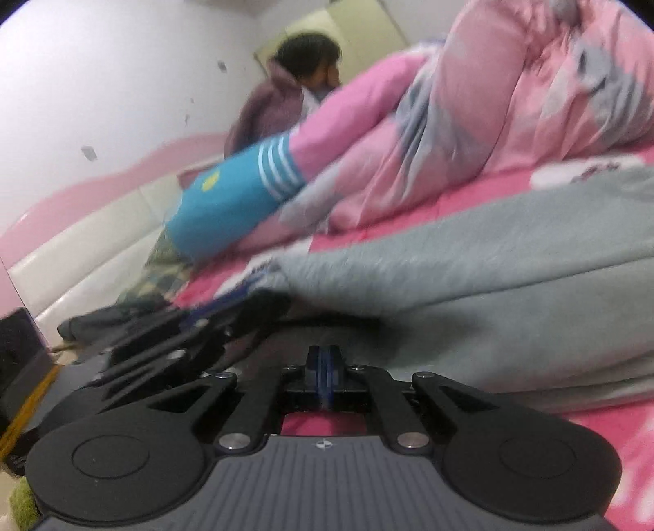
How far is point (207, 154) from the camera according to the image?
140.3cm

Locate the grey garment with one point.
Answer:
(490,286)

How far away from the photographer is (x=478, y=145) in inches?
16.15

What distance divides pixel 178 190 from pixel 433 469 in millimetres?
1396

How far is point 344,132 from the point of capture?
539mm

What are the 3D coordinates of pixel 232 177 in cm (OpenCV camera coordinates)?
(-20.3, -22.9, 63.0)

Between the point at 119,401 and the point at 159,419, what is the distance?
0.05 metres

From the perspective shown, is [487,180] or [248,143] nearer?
[487,180]

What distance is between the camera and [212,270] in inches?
32.81

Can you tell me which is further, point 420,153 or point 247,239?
point 247,239

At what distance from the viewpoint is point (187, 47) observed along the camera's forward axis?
1.41m

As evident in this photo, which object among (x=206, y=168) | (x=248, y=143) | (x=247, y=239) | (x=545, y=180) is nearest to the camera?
(x=545, y=180)

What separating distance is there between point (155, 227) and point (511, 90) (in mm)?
1227

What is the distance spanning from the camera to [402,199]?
461 mm

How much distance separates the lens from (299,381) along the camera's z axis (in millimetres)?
98

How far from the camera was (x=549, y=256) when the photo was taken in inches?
6.82

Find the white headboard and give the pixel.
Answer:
[81,261]

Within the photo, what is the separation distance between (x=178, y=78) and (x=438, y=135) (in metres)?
1.70

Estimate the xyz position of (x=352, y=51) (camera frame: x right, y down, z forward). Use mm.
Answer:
(200, -1627, 1718)
